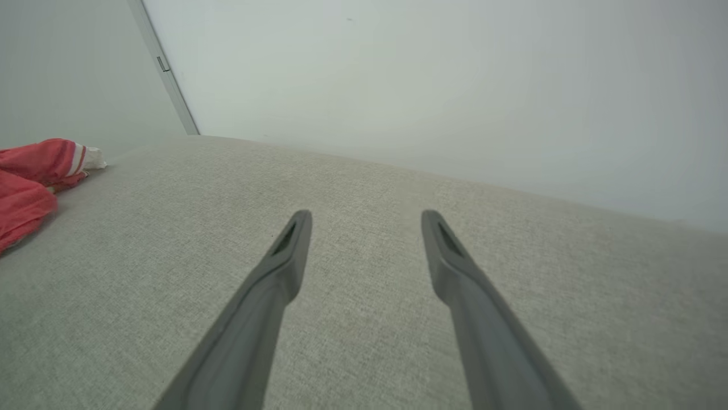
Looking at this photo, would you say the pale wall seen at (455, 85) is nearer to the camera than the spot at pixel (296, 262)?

no

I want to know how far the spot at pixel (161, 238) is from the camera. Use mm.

250mm

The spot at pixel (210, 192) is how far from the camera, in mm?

313mm

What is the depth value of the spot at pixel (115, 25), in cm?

58.7cm

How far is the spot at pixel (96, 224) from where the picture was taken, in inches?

11.0in

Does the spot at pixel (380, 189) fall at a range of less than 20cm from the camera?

no

